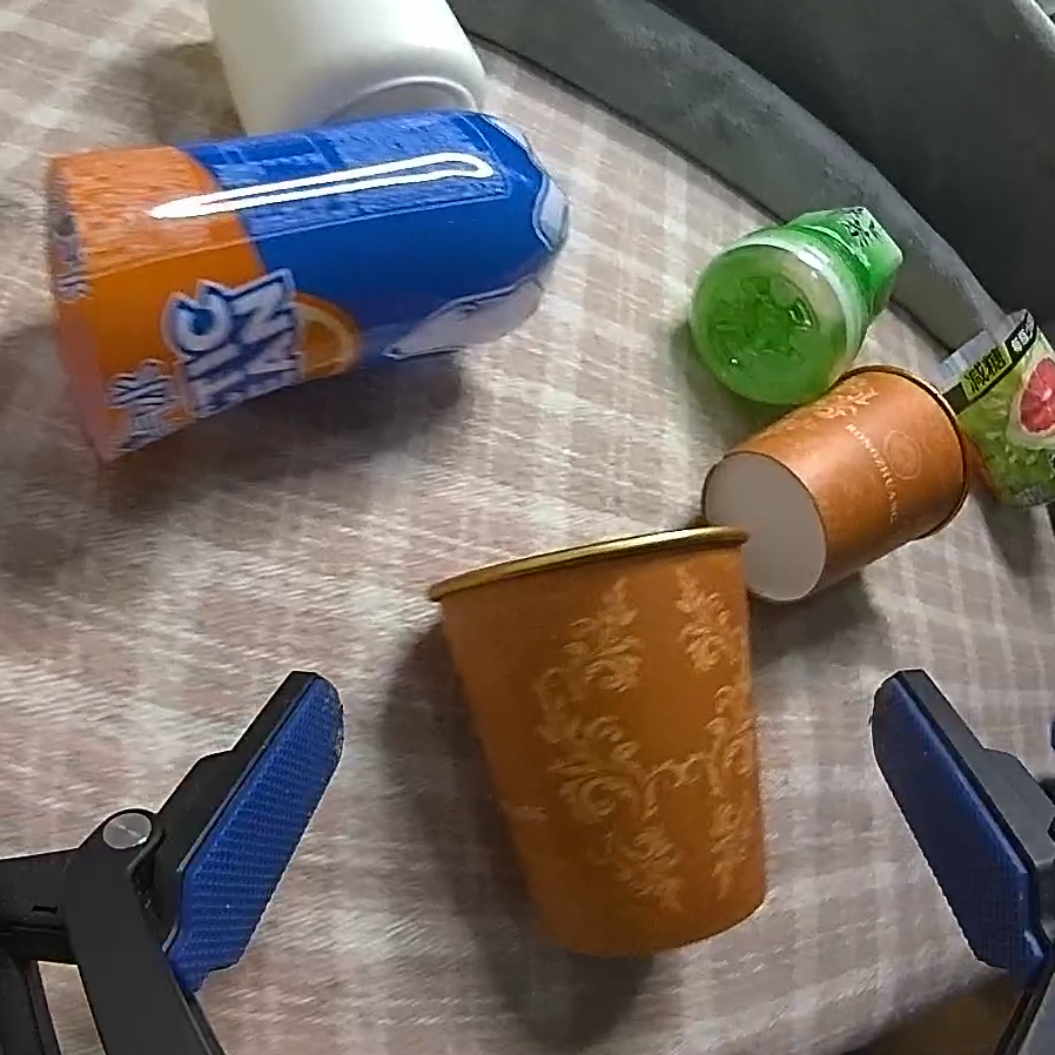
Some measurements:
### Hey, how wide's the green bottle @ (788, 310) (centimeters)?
5.9 centimeters

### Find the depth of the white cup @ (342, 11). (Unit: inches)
5.8 inches

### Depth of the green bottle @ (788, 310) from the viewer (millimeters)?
245 millimeters

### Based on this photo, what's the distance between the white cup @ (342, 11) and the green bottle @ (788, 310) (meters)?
0.174 meters

